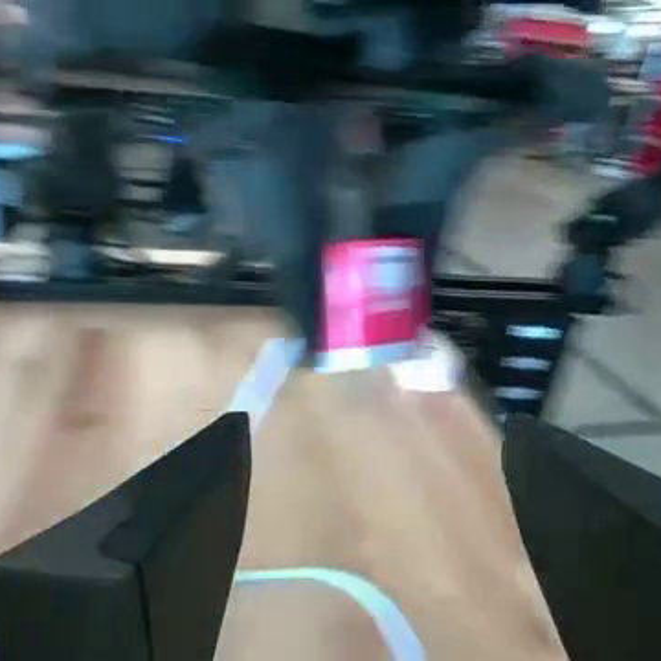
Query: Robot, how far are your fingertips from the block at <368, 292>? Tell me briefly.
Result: The block at <368, 292> sits 7.4 centimetres from the gripper's fingertips.
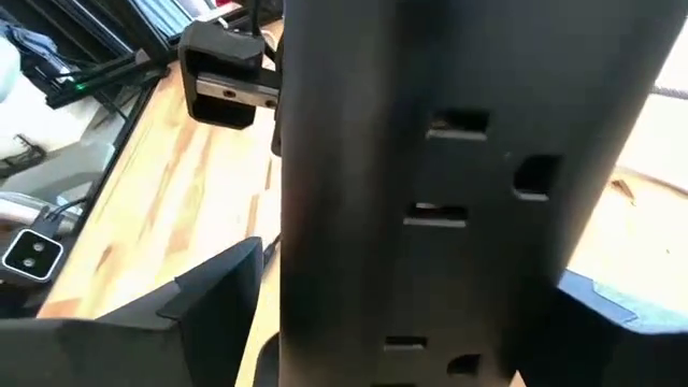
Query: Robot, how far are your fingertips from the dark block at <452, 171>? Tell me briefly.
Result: The dark block at <452, 171> sits 6.0 centimetres from the gripper's fingertips.
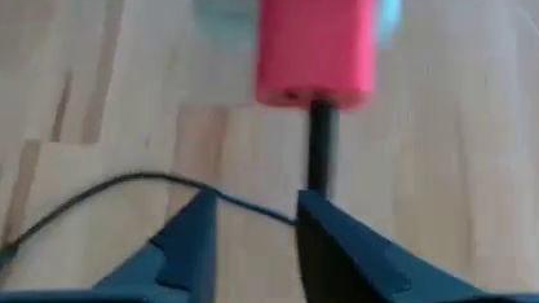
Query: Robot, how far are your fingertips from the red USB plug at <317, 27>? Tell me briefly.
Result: The red USB plug at <317, 27> sits 5.0 centimetres from the gripper's fingertips.
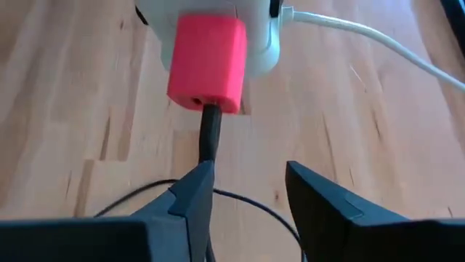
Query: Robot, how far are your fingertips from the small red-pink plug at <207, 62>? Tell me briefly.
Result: The small red-pink plug at <207, 62> sits 5.4 centimetres from the gripper's fingertips.
